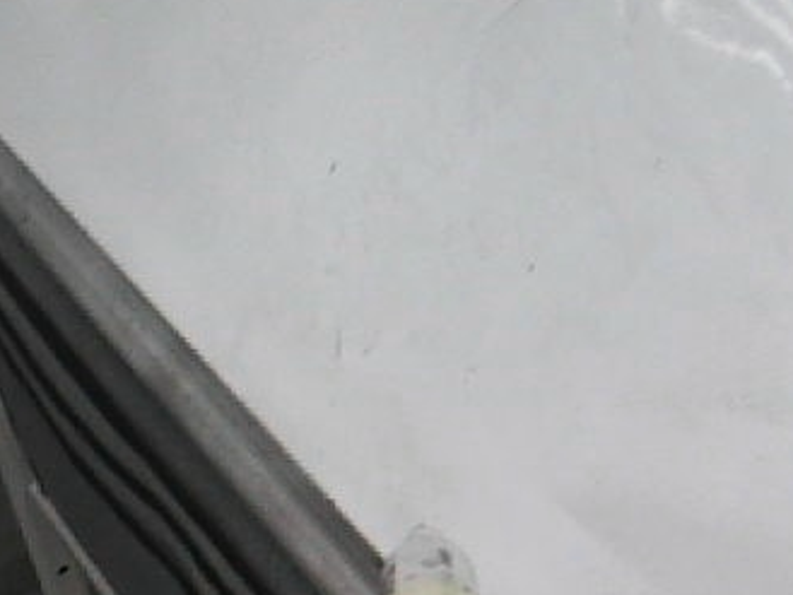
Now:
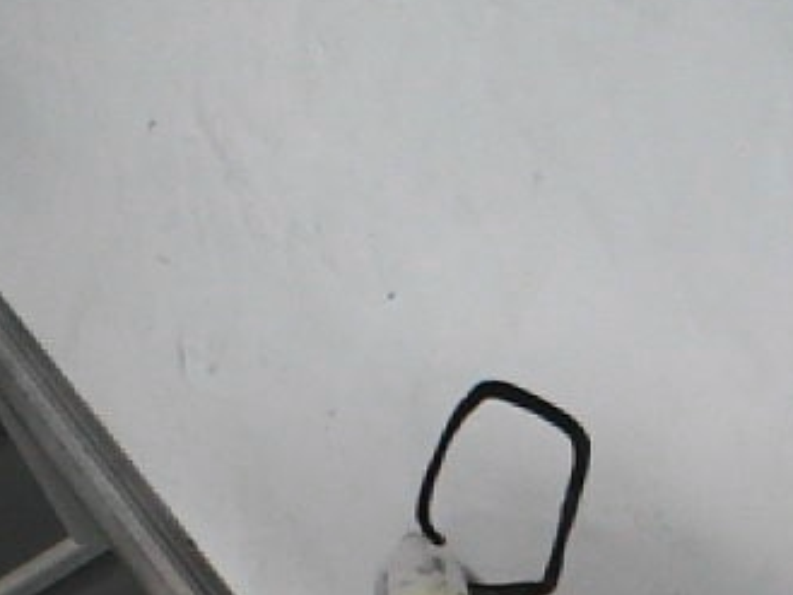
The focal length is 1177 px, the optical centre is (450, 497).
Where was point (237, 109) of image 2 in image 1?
[408, 146]
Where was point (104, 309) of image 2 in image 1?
[270, 319]
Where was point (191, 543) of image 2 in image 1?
[332, 502]
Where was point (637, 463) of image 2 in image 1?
[732, 363]
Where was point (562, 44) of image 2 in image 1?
[678, 70]
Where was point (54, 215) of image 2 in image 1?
[231, 250]
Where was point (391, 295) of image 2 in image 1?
[531, 268]
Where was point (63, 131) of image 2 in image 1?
[249, 183]
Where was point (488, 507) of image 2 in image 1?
[606, 420]
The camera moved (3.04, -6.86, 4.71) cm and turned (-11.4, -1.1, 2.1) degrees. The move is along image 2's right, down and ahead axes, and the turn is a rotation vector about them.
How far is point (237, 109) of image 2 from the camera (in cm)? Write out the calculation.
Match in image 1: (408, 146)
Lens distortion: small
Without the rotation = (408, 146) rotated by (11.4, 1.1, -2.1) degrees = (410, -127)
Disparity in y = -127 - 109 = -236 px
Pixels from centre = -127 - 497 = -624 px
Depth = (focal length * move down - pixels from centre * move ahead) / disparity = (1177 * (-6.86) - (-624) * 4.71) / (-236) = (-8074.22 - (-2939.04)) / (-236) = -5135.18 / (-236) = 21.8 cm
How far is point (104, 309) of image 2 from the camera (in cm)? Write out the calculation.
Match in image 1: (270, 319)
Lens distortion: small
Without the rotation = (270, 319) rotated by (11.4, 1.1, -2.1) degrees = (273, 76)
Disparity in y = 76 - 309 = -233 px
Pixels from centre = 76 - 497 = -421 px
Depth = (focal length * move down - pixels from centre * move ahead) / disparity = (1177 * (-6.86) - (-421) * 4.71) / (-233) = (-8074.22 - (-1982.91)) / (-233) = -6091.31 / (-233) = 26.1 cm
